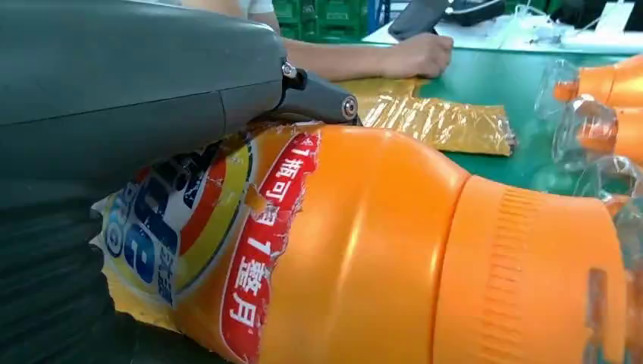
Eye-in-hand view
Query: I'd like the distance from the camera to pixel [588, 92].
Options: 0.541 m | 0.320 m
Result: 0.320 m
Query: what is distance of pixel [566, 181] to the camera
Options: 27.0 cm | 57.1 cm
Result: 27.0 cm
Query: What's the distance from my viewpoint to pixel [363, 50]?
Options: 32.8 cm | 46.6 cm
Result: 46.6 cm
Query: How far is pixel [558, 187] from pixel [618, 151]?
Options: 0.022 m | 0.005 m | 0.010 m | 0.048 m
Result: 0.048 m
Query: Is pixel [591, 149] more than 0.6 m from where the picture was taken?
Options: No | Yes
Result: No
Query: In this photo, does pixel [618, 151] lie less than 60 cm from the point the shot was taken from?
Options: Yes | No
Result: Yes
